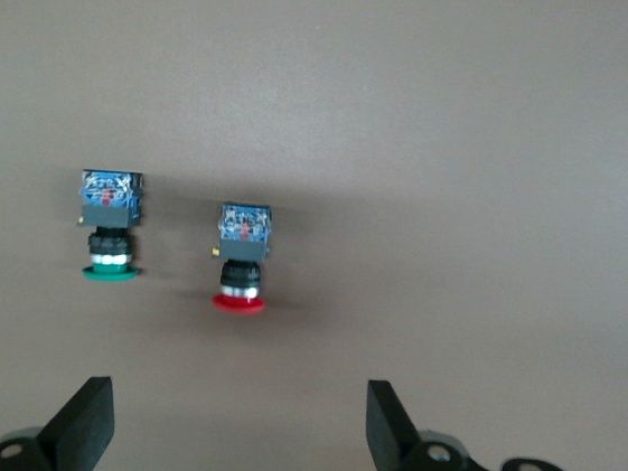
required lateral move for the like green-capped button at (110, 232): Left.
measured fingertip distance to the red button at (242, 261): 16 centimeters.
the like green-capped button at (110, 232) depth along approach from the fingertips: 15 centimeters.
Gripper-view vertical move to the like green-capped button at (110, 232): Up.
